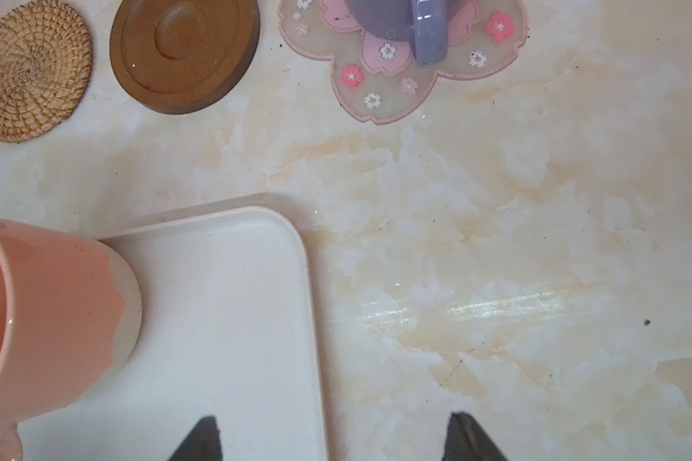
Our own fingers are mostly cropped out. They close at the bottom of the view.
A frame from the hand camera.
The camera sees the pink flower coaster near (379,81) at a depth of 262 mm.
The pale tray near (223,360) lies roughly 163 mm from the fingertips.
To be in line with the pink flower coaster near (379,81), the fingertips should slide 29 mm to the right.
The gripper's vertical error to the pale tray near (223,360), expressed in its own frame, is 96 mm down.
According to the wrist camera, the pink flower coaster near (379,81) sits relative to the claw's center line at 34 mm up.
